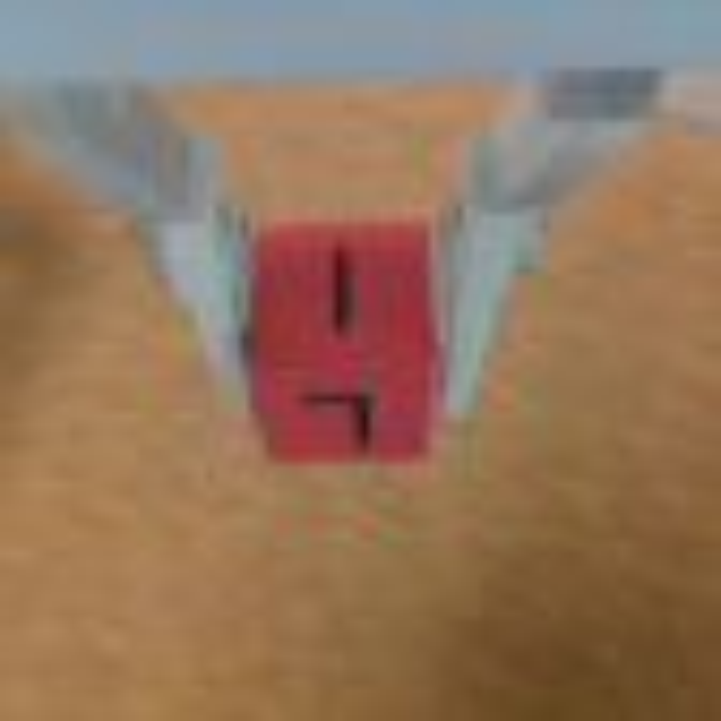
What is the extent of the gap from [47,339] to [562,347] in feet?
0.733

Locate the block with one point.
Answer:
[347,347]

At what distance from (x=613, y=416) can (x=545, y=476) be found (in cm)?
4.0

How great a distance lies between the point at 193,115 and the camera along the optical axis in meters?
0.425

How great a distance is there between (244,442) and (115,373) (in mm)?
64

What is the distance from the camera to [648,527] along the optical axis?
0.367 metres

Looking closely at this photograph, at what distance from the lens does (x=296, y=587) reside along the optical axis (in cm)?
35.8

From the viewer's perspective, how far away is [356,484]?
1.216ft

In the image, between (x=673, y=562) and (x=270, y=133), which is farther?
(x=270, y=133)

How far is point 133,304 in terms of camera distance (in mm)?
399

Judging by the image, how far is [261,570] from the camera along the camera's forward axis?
36.0 cm

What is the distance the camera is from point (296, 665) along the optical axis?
348 mm

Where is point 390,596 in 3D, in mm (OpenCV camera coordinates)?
(8, 93, 357)

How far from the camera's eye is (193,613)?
0.355 meters

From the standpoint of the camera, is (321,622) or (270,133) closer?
(321,622)

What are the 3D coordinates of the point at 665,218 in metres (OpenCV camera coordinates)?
(0.136, -0.066, 0.416)

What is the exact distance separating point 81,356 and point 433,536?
0.169 meters
